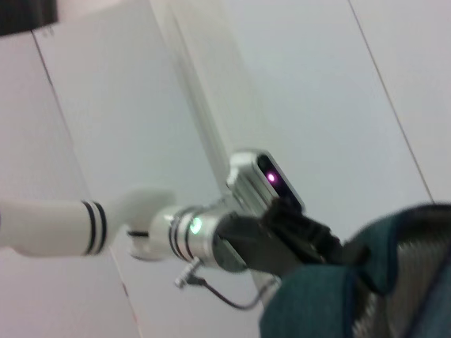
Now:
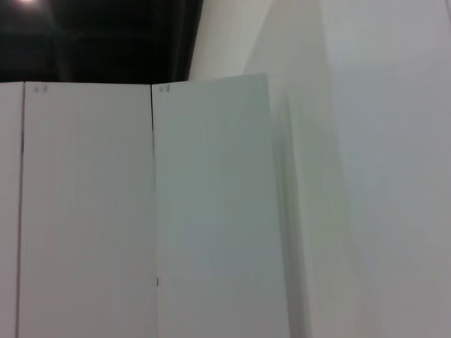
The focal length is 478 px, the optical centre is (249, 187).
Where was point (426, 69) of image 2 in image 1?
out of view
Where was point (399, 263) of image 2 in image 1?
[311, 126]
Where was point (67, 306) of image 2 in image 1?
[21, 262]
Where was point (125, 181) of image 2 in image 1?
[39, 130]
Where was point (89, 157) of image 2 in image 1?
out of view
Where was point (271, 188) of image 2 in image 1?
[185, 104]
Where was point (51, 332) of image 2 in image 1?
[12, 289]
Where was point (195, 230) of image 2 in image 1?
[124, 161]
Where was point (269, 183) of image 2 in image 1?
[182, 100]
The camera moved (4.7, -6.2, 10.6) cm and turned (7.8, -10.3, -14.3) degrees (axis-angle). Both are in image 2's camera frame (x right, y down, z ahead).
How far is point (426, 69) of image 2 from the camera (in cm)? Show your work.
Same point in image 1: out of view, so can't triangulate
Estimated depth ≈ 66.0 cm
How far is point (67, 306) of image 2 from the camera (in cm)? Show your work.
Same point in image 1: (21, 262)
Lens distortion: small
Without the rotation = (21, 262) rotated by (-7.8, 10.3, 14.3) degrees = (96, 276)
Parallax in y = 276 - 306 = -30 px
Pixels from centre = 276 - 187 = 89 px
Depth = (focal length · move down - pixels from centre · move ahead) / parallax = (478 · (-6.2) - 89 · 10.6) / (-30) = (-2963.6 - 943.4) / (-30) = -3907 / (-30) = 130.2 cm
